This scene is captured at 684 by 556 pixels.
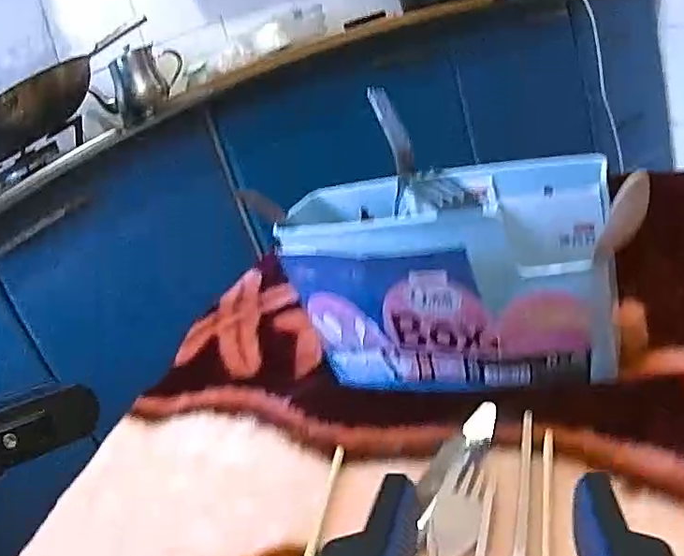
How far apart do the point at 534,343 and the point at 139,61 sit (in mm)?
1099

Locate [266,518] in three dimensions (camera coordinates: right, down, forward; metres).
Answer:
(-0.046, 0.128, 0.294)

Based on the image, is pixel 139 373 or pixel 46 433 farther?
pixel 139 373

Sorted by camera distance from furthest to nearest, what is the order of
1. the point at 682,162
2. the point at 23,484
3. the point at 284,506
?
the point at 682,162
the point at 23,484
the point at 284,506

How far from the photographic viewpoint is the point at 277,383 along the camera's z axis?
1.329 feet

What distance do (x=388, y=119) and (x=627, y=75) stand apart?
49.12 inches

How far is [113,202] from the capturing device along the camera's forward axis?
77.5 cm

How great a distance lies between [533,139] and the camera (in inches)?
45.78

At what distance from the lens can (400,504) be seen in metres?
0.105

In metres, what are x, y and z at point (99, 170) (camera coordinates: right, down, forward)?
(-0.349, -0.154, 0.754)

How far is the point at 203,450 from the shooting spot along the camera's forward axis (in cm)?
36.9

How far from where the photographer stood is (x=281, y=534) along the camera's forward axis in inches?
10.95

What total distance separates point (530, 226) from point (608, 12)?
1195mm

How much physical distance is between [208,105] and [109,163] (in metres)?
0.166

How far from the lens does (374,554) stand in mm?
89

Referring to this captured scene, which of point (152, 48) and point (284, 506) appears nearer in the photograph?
point (284, 506)

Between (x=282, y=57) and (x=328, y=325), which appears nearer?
(x=328, y=325)

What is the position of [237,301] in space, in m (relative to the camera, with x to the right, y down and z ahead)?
(-0.104, 0.022, 0.560)

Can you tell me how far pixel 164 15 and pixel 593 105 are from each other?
1.035 meters

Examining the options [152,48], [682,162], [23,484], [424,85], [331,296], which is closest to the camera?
[331,296]

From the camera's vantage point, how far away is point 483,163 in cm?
110.3

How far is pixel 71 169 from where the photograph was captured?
0.727m

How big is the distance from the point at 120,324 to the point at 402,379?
1.961ft
